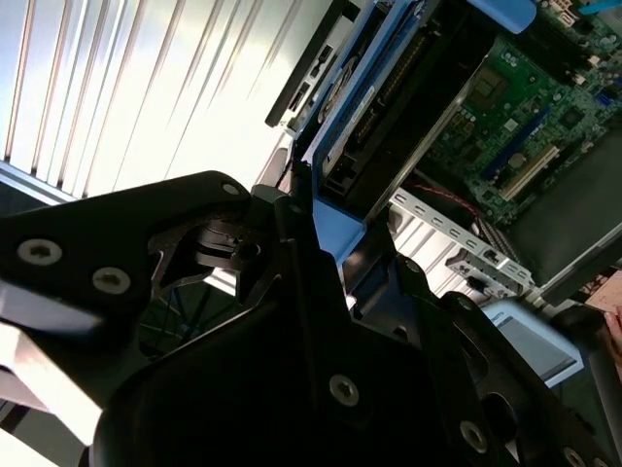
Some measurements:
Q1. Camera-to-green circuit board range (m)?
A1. 0.47

